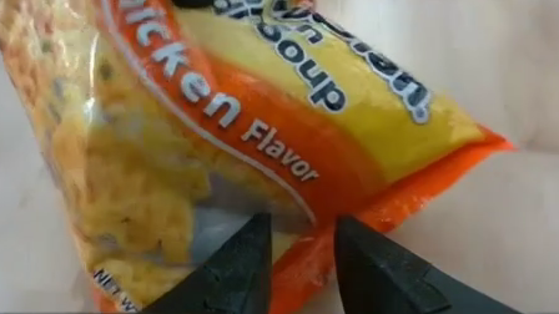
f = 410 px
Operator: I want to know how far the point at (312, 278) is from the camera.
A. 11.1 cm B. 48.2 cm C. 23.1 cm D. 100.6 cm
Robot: A. 11.1 cm
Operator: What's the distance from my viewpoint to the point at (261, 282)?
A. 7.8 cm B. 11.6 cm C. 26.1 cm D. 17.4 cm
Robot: A. 7.8 cm
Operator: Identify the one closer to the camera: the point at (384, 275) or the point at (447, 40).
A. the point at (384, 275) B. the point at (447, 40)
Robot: A. the point at (384, 275)
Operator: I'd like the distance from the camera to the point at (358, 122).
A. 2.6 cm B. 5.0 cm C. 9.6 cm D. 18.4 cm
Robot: C. 9.6 cm
